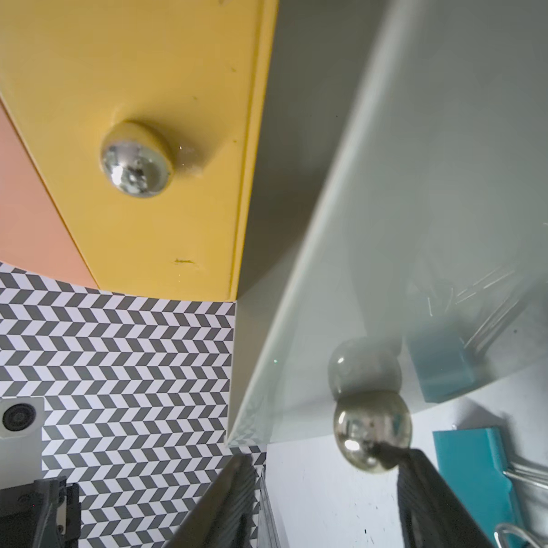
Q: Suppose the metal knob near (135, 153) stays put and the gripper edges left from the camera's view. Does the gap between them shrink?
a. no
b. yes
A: b
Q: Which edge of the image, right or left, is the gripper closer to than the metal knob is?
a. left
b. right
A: b
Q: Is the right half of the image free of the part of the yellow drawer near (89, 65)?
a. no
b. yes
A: b
